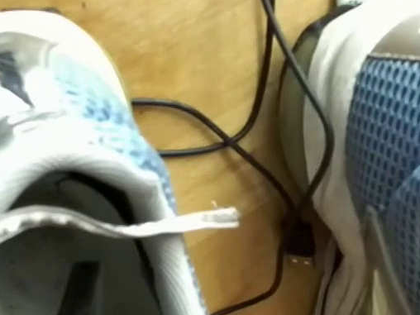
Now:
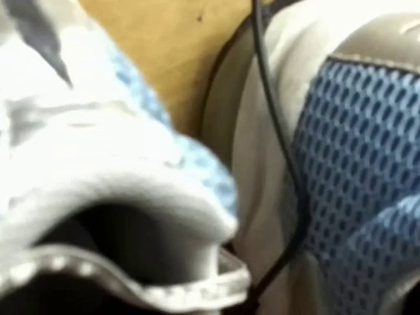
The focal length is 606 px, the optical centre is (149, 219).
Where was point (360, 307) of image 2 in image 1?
[409, 243]
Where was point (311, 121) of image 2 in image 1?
[359, 106]
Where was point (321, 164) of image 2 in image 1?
[369, 138]
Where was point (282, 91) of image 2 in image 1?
[334, 85]
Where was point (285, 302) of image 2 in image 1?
[361, 247]
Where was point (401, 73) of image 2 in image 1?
out of view
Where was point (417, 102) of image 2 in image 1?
out of view
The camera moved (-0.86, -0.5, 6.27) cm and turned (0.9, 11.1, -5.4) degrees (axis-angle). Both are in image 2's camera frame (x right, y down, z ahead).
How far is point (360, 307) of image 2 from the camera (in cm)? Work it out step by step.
In image 1: (409, 243)
Lens distortion: small
With the camera's turn undone = (409, 243) rotated by (-0.9, -11.1, 5.4) degrees = (276, 268)
Shift in x = 276 - 360 = -84 px
Pixels from centre = 276 - 149 = 127 px
Depth = (focal length * move right - pixels from centre * move ahead) / shift = (606 * (-0.86) - 127 * 6.27) / (-84) = (-521.16 - 796.29) / (-84) = -1317.45 / (-84) = 15.7 cm
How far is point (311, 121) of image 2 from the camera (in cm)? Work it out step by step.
In image 1: (359, 106)
Lens distortion: small
With the camera's turn undone = (359, 106) rotated by (-0.9, -11.1, 5.4) degrees = (243, 135)
Shift in x = 243 - 311 = -68 px
Pixels from centre = 243 - 149 = 94 px
Depth = (focal length * move right - pixels from centre * move ahead) / shift = (606 * (-0.86) - 94 * 6.27) / (-68) = (-521.16 - 589.38) / (-68) = -1110.54 / (-68) = 16.3 cm
